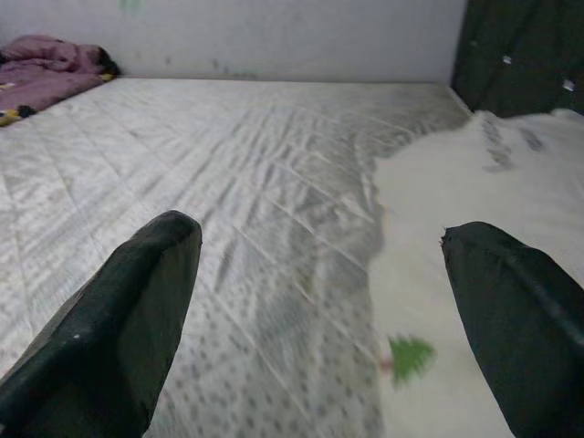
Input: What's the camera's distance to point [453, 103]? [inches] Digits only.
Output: 44.2
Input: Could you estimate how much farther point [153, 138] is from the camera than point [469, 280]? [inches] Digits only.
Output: 33.7
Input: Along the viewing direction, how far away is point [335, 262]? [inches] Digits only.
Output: 21.6
